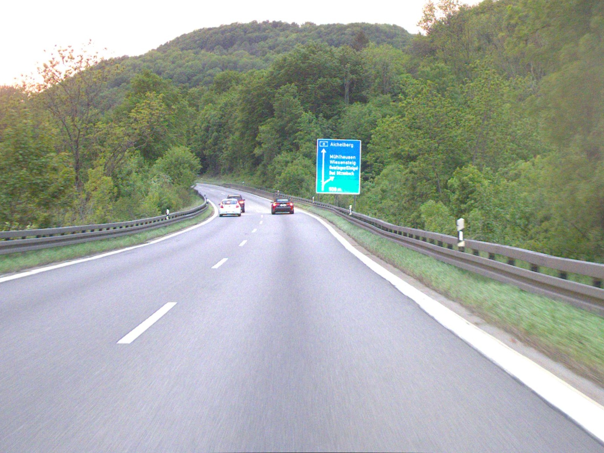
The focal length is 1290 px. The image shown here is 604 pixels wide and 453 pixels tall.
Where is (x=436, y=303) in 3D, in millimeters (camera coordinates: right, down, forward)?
(2081, 1180, 19923)

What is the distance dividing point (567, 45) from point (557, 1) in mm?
6377

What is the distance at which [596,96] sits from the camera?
35720mm

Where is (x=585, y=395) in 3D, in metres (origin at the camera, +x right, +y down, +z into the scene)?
(2.30, 1.36, 10.49)

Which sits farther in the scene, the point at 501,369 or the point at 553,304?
the point at 553,304

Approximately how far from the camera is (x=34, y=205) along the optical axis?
153 feet

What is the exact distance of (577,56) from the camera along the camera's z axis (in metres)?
33.8

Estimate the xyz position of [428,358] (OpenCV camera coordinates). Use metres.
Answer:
(1.26, 1.31, 12.87)

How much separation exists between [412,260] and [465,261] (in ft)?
20.8

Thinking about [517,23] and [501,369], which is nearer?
[501,369]

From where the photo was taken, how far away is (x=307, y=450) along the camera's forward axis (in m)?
8.09

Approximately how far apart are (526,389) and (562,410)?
43.3 inches

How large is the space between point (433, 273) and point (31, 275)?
8240mm

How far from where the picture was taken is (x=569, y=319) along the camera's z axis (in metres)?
13.9

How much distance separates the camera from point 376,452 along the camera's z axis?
7996mm

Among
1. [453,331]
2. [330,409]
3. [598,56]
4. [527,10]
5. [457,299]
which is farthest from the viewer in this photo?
[527,10]

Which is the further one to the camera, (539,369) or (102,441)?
(539,369)

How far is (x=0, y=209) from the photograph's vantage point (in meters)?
47.2

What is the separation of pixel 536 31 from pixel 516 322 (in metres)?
29.8

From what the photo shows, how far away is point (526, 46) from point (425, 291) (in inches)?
728

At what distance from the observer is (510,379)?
11.4 m

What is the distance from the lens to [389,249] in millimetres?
39406

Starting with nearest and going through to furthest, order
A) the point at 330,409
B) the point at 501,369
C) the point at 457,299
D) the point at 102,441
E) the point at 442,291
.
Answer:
1. the point at 102,441
2. the point at 330,409
3. the point at 501,369
4. the point at 457,299
5. the point at 442,291
